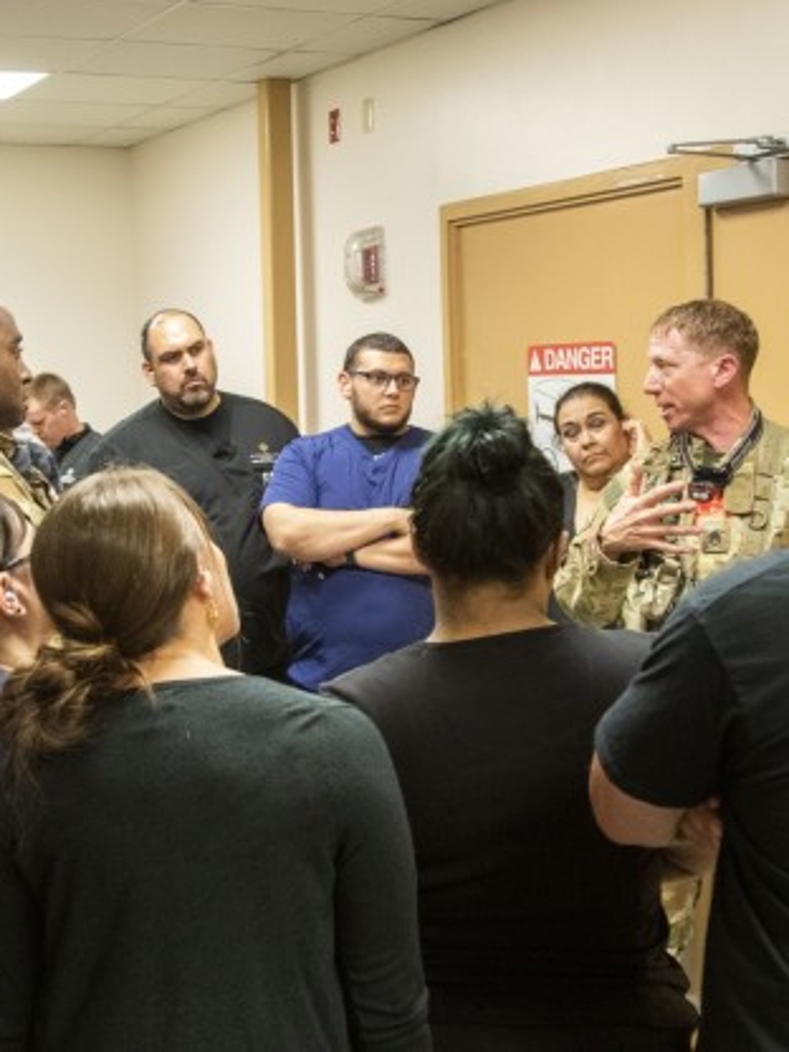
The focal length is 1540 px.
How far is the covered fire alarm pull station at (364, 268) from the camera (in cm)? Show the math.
Edges: (363, 228), (365, 301)
Actual span ≈ 27.2 cm
Apparent span = √((365 - 363)² + (301 - 228)²) = 73 px
Distance = focal length · actual span / apparent span = 1540 · 27.2 / 73 = 573.8 cm
